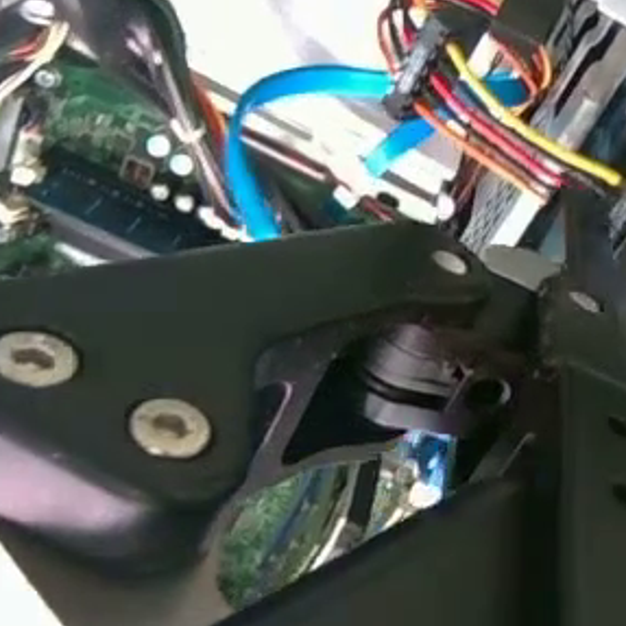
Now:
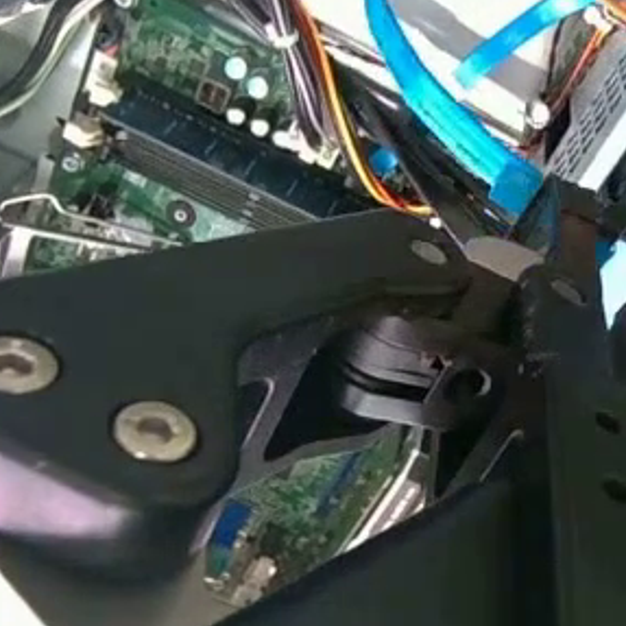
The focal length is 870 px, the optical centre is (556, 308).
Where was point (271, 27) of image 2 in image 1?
[176, 122]
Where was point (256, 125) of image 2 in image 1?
[180, 201]
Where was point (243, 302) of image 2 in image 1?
on the gripper
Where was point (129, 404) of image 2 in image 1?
on the gripper
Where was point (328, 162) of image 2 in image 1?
[250, 238]
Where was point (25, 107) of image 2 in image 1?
out of view
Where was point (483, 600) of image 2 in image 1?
on the gripper
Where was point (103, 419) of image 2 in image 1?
on the gripper
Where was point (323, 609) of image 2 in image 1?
on the gripper
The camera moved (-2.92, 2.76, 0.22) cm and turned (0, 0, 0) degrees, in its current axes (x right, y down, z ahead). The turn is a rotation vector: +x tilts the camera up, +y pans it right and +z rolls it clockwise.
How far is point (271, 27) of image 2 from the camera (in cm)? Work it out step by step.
Match in image 1: (176, 122)
Lens distortion: small
Corrected for the turn = (176, 122) rotated by (0, 0, 0) degrees = (176, 122)
Disparity in x = 176 − 271 = -95 px
Pixels from centre = 176 − 556 = -380 px
Depth = (focal length × move right − pixels from centre × move ahead) ÷ disparity = (870 × (-2.92) − (-380) × 0.22) ÷ (-95) = (-2540.4 − (-83.6)) ÷ (-95) = -2456.8 ÷ (-95) = 25.9 cm
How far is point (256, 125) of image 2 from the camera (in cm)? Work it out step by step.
Match in image 1: (180, 201)
Lens distortion: small
Corrected for the turn = (180, 201) rotated by (0, 0, 0) degrees = (180, 201)
Disparity in x = 180 − 256 = -76 px
Pixels from centre = 180 − 556 = -376 px
Depth = (focal length × move right − pixels from centre × move ahead) ÷ disparity = (870 × (-2.92) − (-376) × 0.22) ÷ (-76) = (-2540.4 − (-82.72)) ÷ (-76) = -2457.68 ÷ (-76) = 32.3 cm
